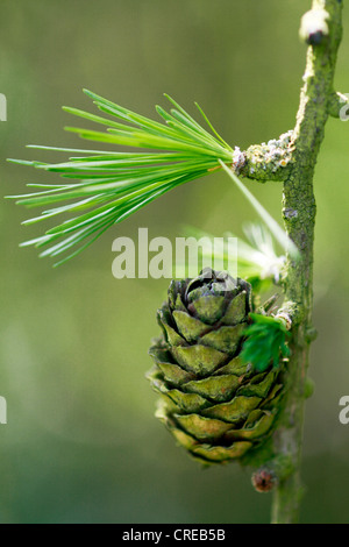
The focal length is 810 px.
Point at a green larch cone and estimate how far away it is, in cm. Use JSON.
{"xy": [211, 371], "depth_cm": 12.5}
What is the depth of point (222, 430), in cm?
12.8
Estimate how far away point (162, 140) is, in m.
0.123
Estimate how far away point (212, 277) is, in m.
0.131
